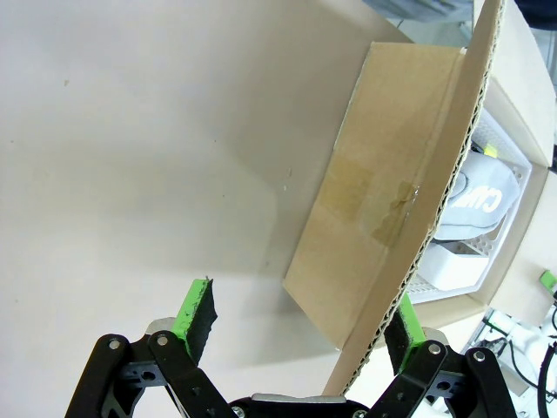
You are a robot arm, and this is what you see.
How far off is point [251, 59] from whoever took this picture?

0.219 m.

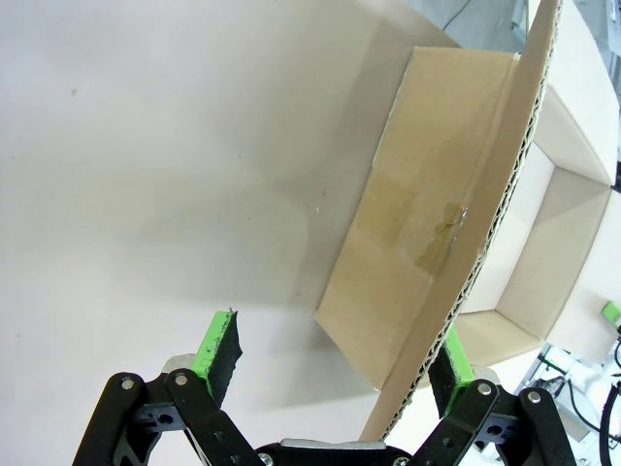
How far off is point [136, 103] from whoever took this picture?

0.186 m.

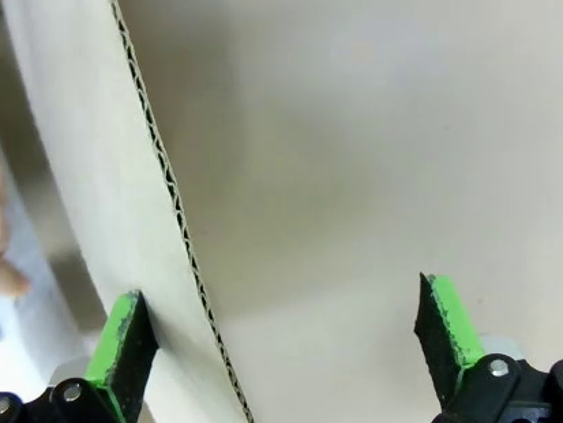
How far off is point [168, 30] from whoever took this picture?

0.279 m.

